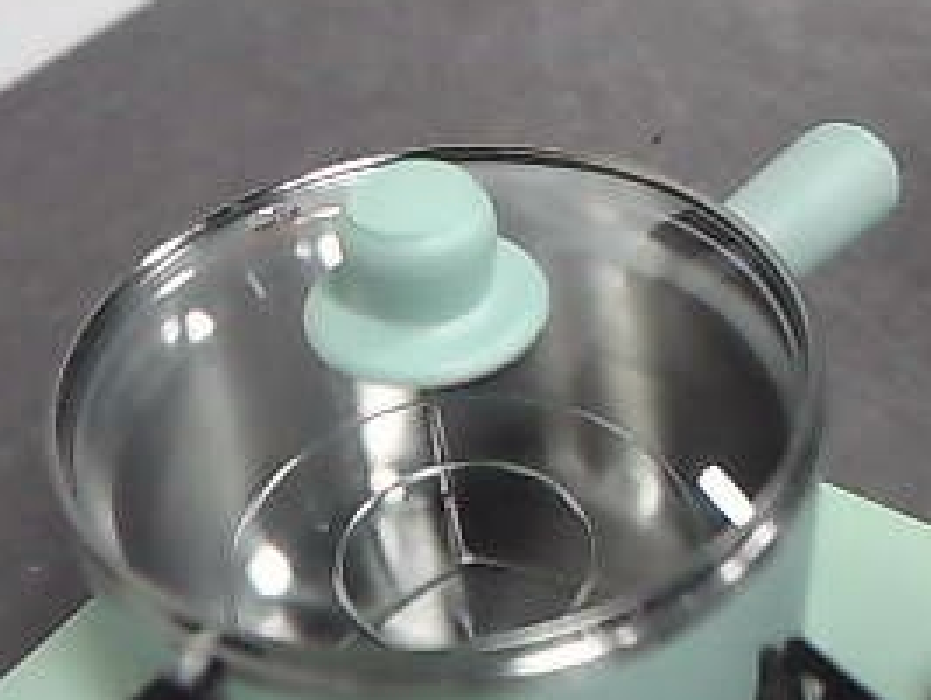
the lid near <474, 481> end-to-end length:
6.0 in
